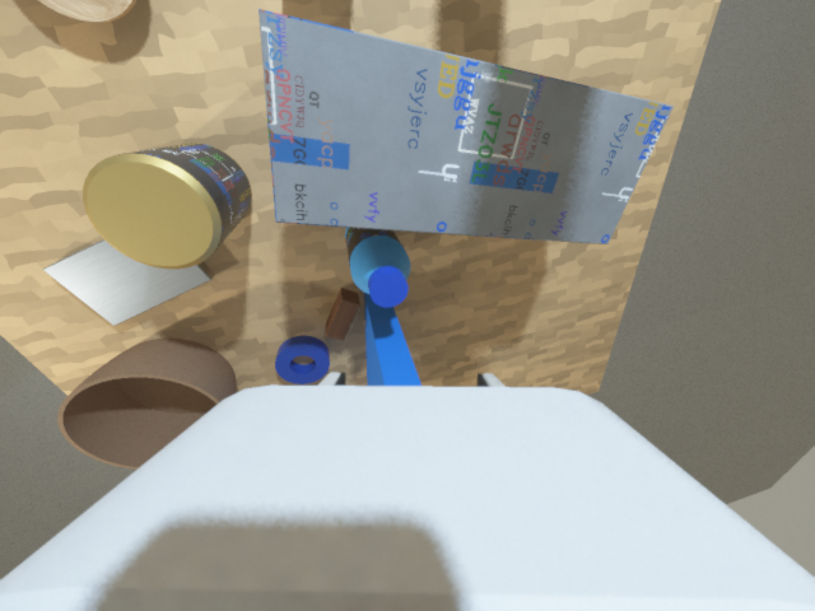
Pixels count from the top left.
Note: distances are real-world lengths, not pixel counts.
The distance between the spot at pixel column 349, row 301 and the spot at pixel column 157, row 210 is 7.4 inches.
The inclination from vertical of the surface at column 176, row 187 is 90 deg.
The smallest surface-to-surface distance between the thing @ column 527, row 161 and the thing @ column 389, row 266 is 0.9 inches.
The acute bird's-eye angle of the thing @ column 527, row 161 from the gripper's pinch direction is 8 deg.
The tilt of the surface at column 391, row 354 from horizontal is 90 deg.
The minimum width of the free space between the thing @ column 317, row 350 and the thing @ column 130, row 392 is 2.0 inches.
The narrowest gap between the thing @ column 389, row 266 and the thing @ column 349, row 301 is 1.8 inches.
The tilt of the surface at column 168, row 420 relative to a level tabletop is 76 deg.
